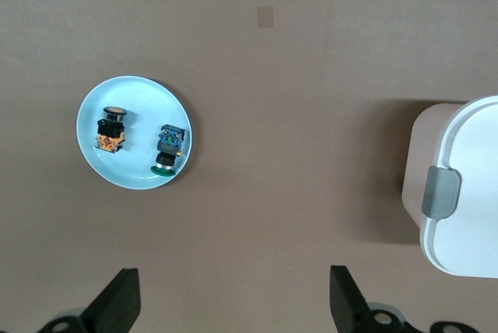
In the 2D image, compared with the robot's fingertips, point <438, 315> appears lower.
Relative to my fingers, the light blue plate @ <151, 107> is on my left.
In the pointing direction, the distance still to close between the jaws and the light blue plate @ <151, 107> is 0.367 metres.
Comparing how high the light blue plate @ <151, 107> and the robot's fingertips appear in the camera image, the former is higher.
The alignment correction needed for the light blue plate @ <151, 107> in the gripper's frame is 0.161 metres to the left and 0.103 metres up.
